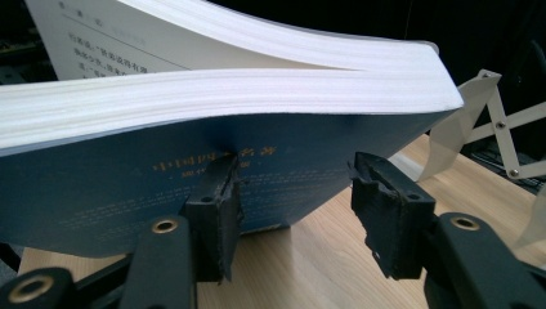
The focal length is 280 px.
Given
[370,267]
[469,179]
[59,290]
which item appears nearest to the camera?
[59,290]

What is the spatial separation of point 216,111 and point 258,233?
0.739 ft

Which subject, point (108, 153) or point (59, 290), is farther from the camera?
point (108, 153)

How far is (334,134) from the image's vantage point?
121 millimetres

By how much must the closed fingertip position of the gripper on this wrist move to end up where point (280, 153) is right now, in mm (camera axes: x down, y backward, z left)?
(-7, -21, 5)

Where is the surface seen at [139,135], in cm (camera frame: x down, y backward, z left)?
(-0.6, -9.6, 4.6)

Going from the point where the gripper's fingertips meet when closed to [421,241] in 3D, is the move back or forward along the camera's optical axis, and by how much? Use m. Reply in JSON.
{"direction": "back", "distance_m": 0.041}

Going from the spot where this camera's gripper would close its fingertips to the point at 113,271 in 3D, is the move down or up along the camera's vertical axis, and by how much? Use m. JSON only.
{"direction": "down", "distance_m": 0.021}

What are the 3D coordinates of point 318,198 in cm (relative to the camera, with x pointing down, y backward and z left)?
(3.6, -22.9, -3.8)

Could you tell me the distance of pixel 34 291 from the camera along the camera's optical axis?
52 mm

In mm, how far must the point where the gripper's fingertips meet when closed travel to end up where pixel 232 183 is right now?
34

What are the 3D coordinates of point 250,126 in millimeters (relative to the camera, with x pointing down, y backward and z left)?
(-10, -107, 8)

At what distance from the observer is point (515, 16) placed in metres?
1.198

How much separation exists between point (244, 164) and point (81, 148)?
2.58 inches

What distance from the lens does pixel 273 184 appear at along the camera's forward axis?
0.172 meters

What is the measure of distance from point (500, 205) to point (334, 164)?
1.121 feet

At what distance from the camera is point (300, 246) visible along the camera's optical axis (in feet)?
0.949

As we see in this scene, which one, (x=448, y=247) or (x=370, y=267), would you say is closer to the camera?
(x=448, y=247)

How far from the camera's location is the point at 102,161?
103 mm

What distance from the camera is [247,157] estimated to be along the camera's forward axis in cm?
12.9

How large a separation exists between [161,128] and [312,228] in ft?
0.814

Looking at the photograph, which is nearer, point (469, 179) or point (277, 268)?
point (277, 268)

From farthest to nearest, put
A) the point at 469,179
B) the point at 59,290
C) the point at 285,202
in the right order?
the point at 469,179
the point at 285,202
the point at 59,290

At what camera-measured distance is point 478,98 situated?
316 mm

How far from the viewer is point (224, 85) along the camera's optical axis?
103 mm

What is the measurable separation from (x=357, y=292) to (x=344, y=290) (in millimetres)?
12

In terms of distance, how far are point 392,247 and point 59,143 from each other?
0.104 meters
